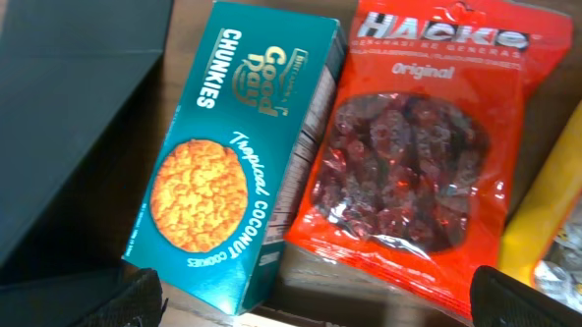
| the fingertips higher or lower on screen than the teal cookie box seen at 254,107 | Lower |
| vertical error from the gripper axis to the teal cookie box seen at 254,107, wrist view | 3.3cm up |
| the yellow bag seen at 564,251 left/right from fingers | 10.9cm right |
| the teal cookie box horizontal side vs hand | Left |
